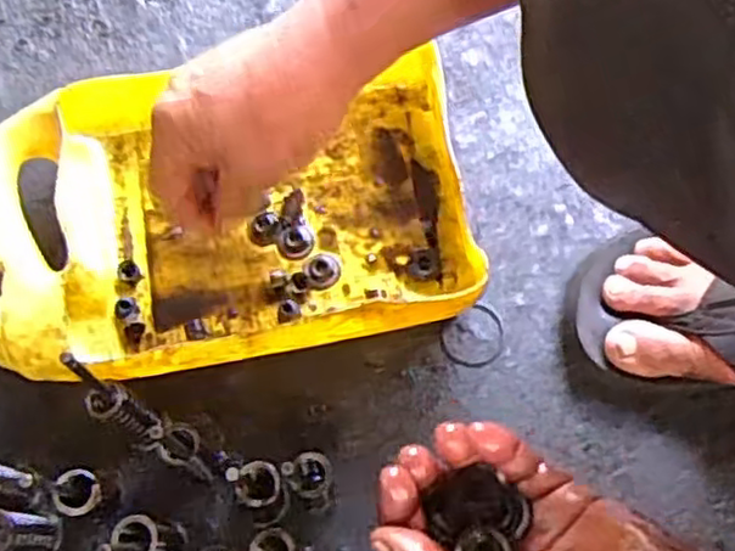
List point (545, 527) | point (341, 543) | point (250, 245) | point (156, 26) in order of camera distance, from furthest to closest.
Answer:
point (156, 26)
point (250, 245)
point (341, 543)
point (545, 527)

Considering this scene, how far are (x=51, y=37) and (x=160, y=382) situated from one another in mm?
273

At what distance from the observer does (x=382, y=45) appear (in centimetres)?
33.6

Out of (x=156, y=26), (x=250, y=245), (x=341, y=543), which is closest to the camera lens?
(x=341, y=543)

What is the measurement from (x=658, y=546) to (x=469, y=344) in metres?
0.225

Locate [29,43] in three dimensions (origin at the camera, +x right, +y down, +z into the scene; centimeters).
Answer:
(-23.9, -16.5, 57.4)

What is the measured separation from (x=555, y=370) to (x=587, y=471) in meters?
0.061

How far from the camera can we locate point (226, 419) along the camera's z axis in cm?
47.6

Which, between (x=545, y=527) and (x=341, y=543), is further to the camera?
(x=341, y=543)

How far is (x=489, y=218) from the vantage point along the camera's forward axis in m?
0.525

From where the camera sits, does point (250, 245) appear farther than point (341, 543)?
Yes

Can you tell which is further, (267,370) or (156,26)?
(156,26)

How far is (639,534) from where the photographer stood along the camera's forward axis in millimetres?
286

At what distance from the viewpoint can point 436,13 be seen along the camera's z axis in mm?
334

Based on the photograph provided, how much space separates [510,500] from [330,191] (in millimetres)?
263

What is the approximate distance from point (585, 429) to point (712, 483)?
0.075 metres

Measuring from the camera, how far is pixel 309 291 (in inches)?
19.81

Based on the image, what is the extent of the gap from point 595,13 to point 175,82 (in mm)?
236

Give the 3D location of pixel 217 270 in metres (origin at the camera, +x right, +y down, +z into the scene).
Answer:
(-0.095, -0.003, 0.511)

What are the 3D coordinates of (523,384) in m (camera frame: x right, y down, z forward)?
(0.094, 0.066, 0.486)

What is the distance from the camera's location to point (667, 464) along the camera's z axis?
0.469 meters

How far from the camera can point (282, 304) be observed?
0.499 meters

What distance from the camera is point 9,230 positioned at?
0.463 meters
